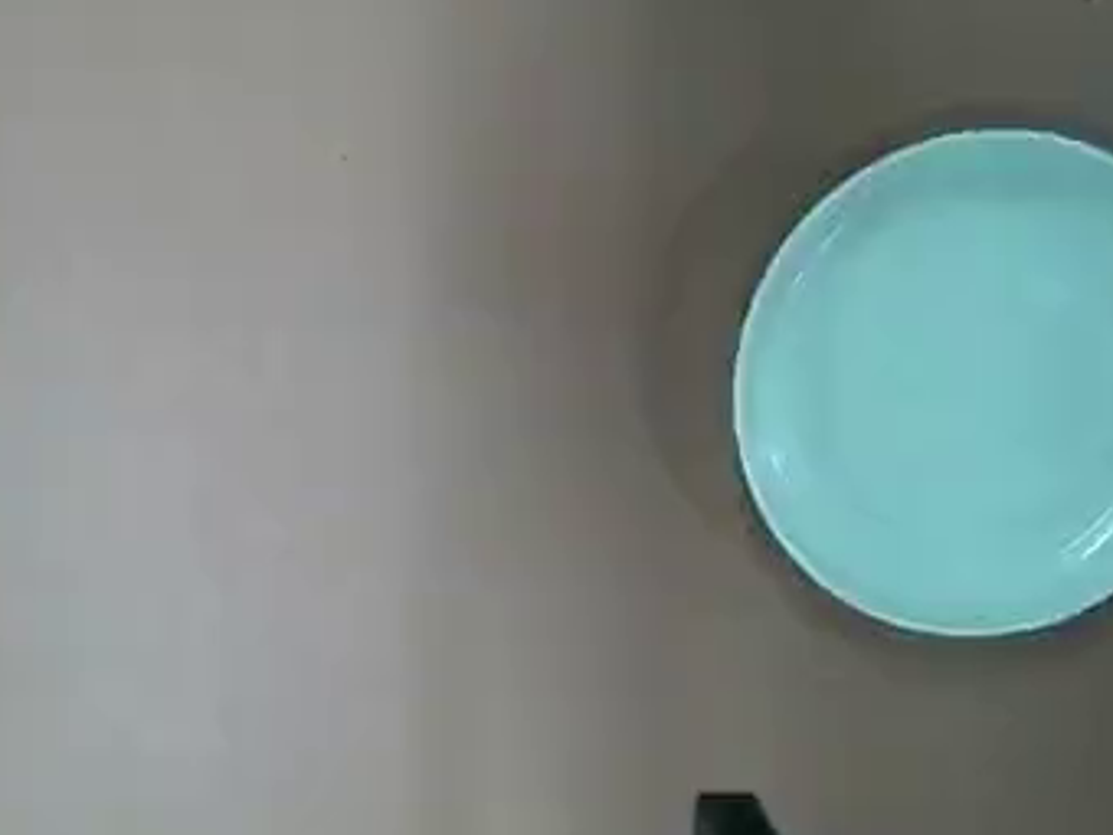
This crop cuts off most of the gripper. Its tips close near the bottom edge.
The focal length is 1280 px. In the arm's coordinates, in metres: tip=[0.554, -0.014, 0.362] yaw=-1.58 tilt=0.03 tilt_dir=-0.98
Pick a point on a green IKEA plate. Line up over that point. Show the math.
Green IKEA plate: pixel (990, 378)
Spot straight below the gripper: (376, 429)
Offset right in the image ≈ 0.248 m
Offset up in the image ≈ 0.020 m
Image right, in the arm's axes = (cos(yaw), sin(yaw)) = (cos(-1.58), sin(-1.58)) = (-0.009, -1.000)
Image up, in the arm's axes = (-sin(yaw), cos(yaw)) = (1.000, -0.009)
Move = offset right · image right + offset up · image up = 0.248 · (-0.009, -1.000) + 0.020 · (1.000, -0.009) = (0.018, -0.248) m
New position = tip + move = (0.554, -0.014) + (0.018, -0.248) = (0.572, -0.262) m
Distance to move = √(0.018² + (-0.248)²) = 0.249 m
Lined up before moving (within 0.02 m)? 0.249 ≥ 0.02, so no
